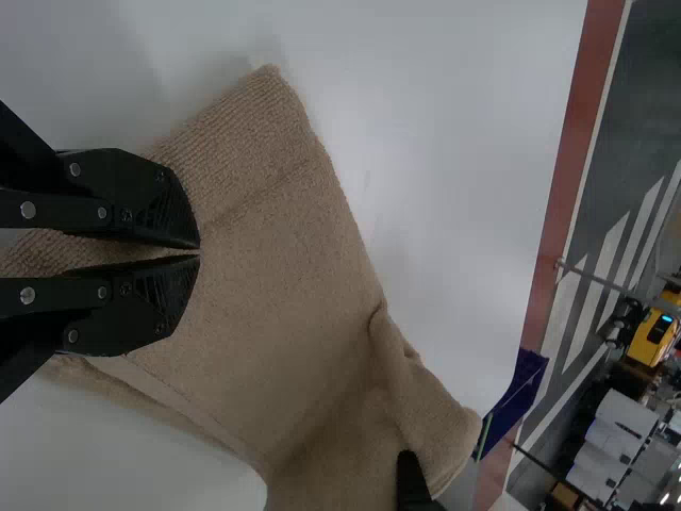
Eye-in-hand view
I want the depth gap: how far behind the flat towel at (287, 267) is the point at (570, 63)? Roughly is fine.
The point at (570, 63) is more remote from the camera than the flat towel at (287, 267) by 17 centimetres.
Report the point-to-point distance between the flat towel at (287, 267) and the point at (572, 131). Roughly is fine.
The straight-line distance between the flat towel at (287, 267) and the point at (572, 131) is 284 centimetres.
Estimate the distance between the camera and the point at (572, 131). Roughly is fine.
The camera depth at the point at (572, 131) is 257 centimetres.
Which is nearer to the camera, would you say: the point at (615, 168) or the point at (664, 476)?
Measured from the camera, the closer of the point at (615, 168) and the point at (664, 476) is the point at (615, 168).
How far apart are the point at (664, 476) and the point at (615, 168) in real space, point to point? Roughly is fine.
distance from the point at (664, 476) to the point at (615, 168) is roughly 663 centimetres
